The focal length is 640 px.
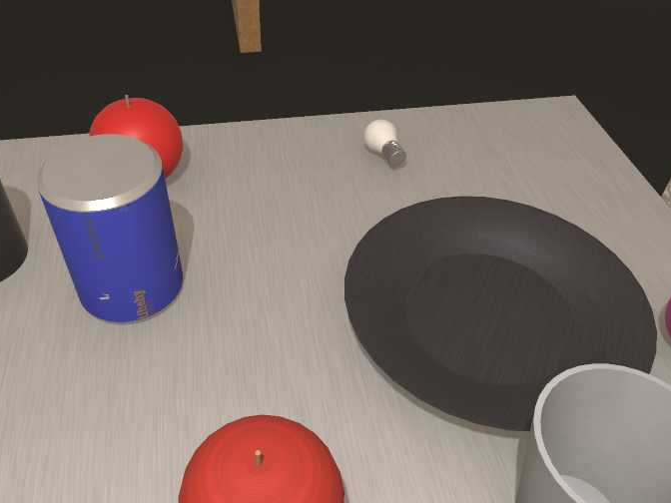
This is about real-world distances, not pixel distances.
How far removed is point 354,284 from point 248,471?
0.180 m

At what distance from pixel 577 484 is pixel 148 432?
25.0 centimetres

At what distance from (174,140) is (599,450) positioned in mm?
373

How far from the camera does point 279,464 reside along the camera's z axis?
289 mm

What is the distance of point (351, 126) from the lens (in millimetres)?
613

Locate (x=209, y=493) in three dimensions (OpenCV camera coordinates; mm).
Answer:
(-57, 109, 283)

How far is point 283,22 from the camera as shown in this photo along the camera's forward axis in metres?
2.698

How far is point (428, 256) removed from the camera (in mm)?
484

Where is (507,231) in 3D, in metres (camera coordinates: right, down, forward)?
(0.133, -0.016, 0.497)

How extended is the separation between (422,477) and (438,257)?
17.5cm

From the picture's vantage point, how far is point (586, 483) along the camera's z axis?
36.4 cm

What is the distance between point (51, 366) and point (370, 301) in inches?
8.45

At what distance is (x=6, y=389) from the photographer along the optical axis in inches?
15.48

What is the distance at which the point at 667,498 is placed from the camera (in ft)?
1.035

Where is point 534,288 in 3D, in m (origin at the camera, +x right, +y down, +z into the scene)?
(0.144, 0.027, 0.468)

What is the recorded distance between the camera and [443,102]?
229.5 cm

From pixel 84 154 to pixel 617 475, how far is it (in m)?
0.358

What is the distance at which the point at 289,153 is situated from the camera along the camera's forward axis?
1.900 feet
